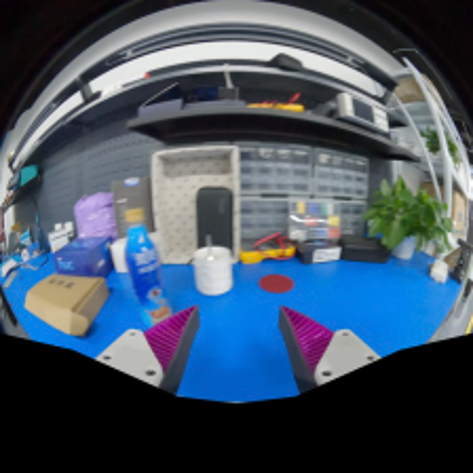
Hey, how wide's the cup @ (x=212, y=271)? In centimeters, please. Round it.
About 8 centimeters across.

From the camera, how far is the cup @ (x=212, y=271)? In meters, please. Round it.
The camera is 0.39 meters from the cup @ (x=212, y=271).

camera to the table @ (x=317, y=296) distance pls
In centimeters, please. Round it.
I'd say 39 centimeters.

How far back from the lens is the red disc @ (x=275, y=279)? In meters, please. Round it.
It's roughly 0.47 meters from the lens.

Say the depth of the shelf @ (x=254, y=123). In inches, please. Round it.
Estimated at 20 inches.

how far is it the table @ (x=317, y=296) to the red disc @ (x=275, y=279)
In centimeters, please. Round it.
12 centimeters

